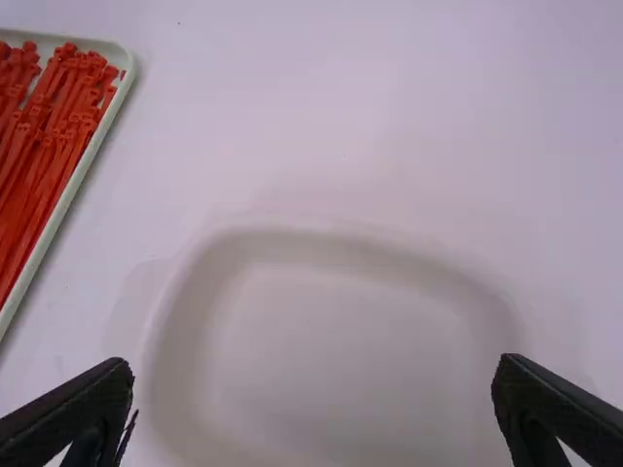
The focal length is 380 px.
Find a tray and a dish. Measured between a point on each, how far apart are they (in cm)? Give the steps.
Tray: pixel (86, 163), depth ~ 27.9 cm
Dish: pixel (332, 233), depth ~ 21.0 cm
Gap across the image ~ 18.5 cm
Depth gap = 27.9 - 21.0 = 6.9 cm
Total distance = sqrt(gap across the image**2 + depth gap**2) = sqrt(18.5**2 + 6.9**2) = 19.7 cm
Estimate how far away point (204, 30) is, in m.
0.33
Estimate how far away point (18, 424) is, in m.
0.06
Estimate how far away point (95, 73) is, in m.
0.31
